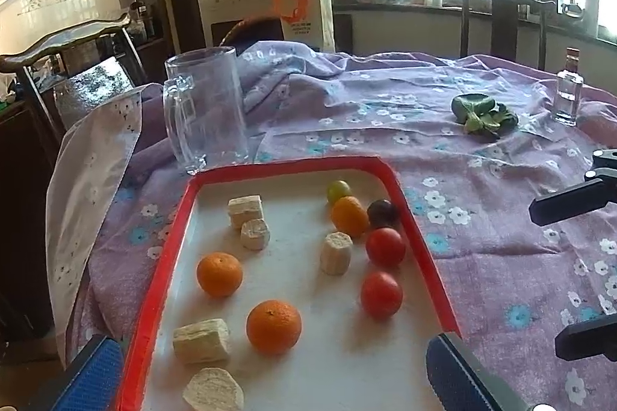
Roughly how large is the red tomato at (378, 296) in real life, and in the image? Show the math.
True size ≈ 2.9 cm
Edges: (365, 310), (395, 280)
Size in the image = √((395 − 365)² + (310 − 280)²) = 42 px
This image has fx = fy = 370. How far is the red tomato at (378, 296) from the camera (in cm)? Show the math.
Depth = focal length × true size ÷ size in the image = 370 × 2.9 ÷ 42 = 25.5 cm
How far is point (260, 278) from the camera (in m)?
0.299
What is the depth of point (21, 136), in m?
0.920
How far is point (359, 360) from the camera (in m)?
0.229
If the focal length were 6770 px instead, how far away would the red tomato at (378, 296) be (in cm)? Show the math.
Depth = focal length × true size ÷ size in the image = 6770 × 2.9 ÷ 42 = 467.5 cm
